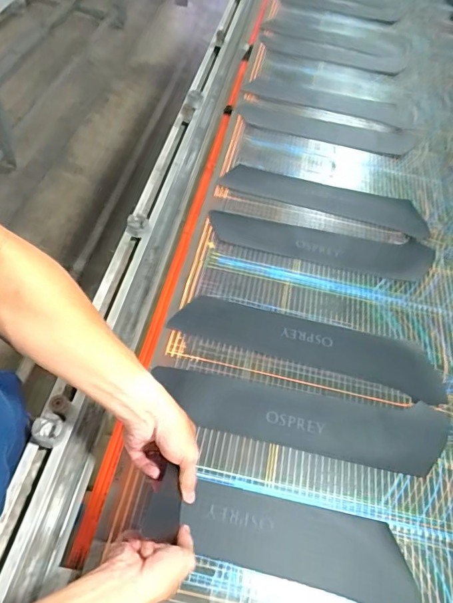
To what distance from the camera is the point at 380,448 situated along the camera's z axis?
0.648 meters

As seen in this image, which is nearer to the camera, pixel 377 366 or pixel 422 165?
pixel 377 366

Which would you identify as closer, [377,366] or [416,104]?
[377,366]

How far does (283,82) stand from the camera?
1.274 m

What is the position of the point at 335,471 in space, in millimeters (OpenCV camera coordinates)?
(163, 255, 630)

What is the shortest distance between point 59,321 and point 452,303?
28.67 inches

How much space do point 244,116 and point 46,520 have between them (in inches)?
40.36

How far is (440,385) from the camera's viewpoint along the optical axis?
0.719 m

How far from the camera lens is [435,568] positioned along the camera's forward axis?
568 mm

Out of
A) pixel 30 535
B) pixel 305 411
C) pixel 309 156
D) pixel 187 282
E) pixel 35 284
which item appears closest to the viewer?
pixel 35 284

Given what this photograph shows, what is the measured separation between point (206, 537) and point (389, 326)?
1.567 ft

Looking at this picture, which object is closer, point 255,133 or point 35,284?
point 35,284

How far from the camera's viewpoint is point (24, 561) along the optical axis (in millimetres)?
507

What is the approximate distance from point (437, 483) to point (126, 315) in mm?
568

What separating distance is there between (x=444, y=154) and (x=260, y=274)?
0.651 meters

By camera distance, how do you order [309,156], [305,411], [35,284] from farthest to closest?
[309,156], [305,411], [35,284]

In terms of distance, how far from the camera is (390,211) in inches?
37.47

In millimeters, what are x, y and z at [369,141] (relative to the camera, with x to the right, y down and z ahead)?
(369, -414, 1087)

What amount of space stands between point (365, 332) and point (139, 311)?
41.4cm

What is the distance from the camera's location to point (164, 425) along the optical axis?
0.485 metres

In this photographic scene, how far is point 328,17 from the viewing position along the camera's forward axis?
5.026ft

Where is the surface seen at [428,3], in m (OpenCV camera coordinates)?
(0.771, -1.137, 1.605)

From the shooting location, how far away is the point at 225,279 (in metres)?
0.812
